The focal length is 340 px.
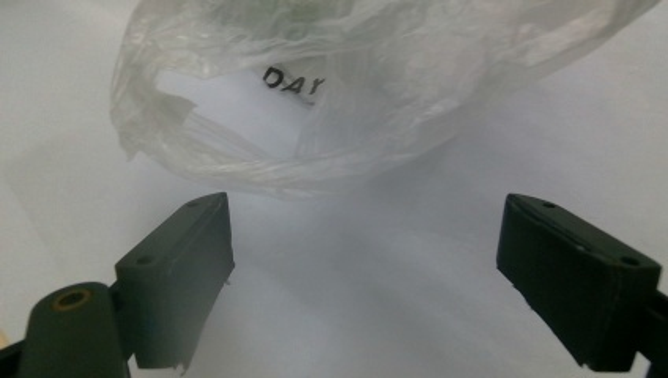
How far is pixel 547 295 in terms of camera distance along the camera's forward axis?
82mm

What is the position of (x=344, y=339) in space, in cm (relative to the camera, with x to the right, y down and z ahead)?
(0.5, 6.3, 14.3)

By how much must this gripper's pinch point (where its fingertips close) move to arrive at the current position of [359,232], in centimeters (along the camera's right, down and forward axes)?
(0.4, 1.5, 5.4)

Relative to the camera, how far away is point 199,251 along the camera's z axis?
79 millimetres

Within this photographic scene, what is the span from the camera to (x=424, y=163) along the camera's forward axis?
18.6cm

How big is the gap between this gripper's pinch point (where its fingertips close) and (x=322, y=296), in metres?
0.058

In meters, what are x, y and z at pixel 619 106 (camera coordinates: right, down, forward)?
(0.180, -0.052, 0.213)

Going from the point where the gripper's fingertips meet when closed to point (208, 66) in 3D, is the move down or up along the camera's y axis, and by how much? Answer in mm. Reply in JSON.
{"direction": "up", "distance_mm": 44}

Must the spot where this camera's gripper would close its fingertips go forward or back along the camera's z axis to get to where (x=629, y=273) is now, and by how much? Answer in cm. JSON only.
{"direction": "back", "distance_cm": 4.9}

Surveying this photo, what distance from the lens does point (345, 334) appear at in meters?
0.144

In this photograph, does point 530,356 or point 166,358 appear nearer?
point 166,358

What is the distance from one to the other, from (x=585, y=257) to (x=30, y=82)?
284mm

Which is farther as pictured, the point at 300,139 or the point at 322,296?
the point at 300,139

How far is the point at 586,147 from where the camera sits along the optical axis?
7.78 inches

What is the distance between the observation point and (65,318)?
5.7 centimetres

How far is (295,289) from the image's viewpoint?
0.501ft

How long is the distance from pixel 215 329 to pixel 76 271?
71 millimetres

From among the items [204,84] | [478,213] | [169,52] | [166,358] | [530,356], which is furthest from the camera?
[204,84]

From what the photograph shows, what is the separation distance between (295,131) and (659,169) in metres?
0.206

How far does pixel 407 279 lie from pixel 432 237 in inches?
0.99

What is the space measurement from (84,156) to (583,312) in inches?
8.73

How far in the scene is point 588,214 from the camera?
177mm

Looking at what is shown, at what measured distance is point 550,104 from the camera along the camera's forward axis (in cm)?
21.2

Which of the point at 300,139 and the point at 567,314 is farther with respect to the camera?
the point at 300,139

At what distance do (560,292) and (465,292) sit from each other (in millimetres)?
80

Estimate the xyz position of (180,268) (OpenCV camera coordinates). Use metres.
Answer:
(-0.031, 0.016, 0.070)

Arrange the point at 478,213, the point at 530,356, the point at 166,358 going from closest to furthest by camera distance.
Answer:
1. the point at 166,358
2. the point at 530,356
3. the point at 478,213
